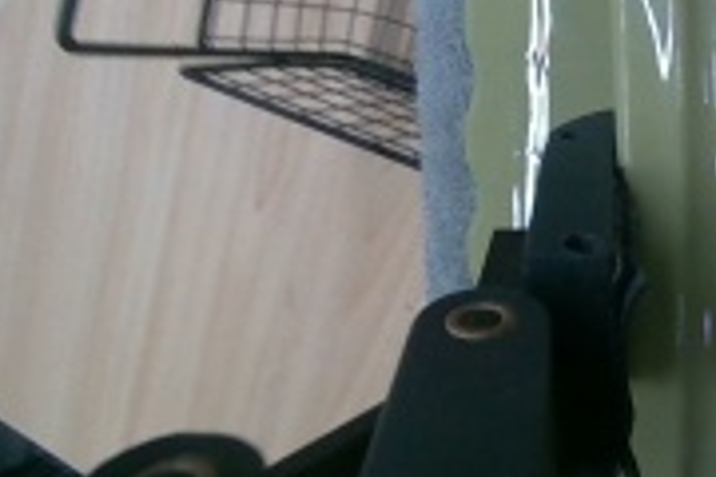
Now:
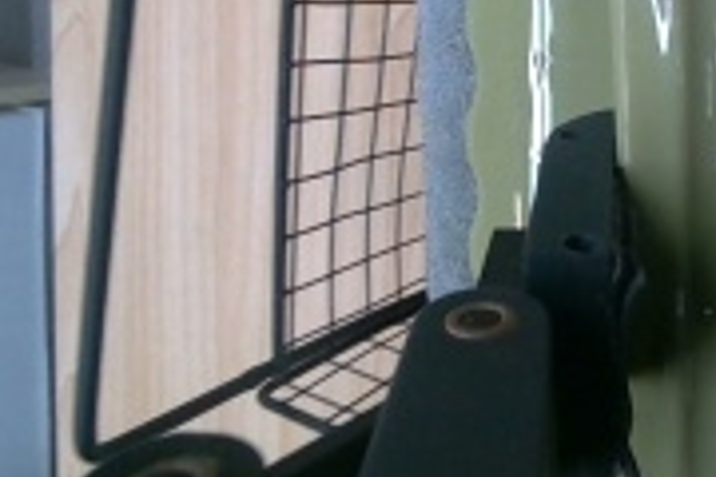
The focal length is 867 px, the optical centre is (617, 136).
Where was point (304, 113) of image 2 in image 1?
out of view
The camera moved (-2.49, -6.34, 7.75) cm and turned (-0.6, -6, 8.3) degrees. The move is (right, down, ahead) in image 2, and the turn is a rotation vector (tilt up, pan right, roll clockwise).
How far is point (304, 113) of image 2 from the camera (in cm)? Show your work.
In image 1: out of view, so can't triangulate
Depth ~ 28.6 cm
